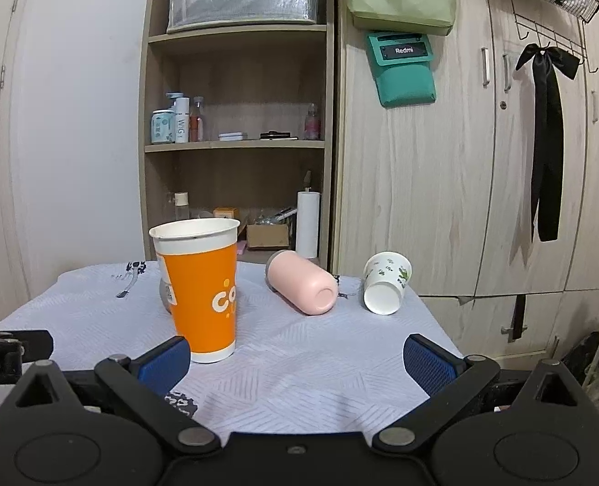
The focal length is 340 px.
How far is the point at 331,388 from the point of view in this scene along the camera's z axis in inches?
11.24

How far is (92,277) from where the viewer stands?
50.9 centimetres

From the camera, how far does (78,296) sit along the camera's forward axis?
43.8cm

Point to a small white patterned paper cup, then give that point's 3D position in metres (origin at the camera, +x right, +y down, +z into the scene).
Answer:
(385,282), at (0.113, 0.050, 0.431)

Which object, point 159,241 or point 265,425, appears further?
point 159,241

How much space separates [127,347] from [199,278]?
0.134 meters

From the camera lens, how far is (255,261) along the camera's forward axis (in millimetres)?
895

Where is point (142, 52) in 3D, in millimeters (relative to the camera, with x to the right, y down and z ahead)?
(-408, -507, 717)

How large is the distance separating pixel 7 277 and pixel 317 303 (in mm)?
1460

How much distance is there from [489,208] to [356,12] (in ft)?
1.823

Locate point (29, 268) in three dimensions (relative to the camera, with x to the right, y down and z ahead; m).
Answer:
(-1.262, 0.098, 1.212)

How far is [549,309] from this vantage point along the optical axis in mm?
847

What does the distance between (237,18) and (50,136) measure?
3.146 ft

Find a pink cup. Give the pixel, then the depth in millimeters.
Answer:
(304, 282), 424 millimeters

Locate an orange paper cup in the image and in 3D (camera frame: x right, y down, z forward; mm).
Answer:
(201, 289), at (-88, 41, 296)

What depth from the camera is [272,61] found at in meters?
0.976

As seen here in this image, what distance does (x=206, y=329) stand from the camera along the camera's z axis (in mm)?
309

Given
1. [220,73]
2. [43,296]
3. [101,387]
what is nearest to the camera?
[101,387]

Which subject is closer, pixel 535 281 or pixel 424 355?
pixel 424 355

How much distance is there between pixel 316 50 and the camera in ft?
2.908
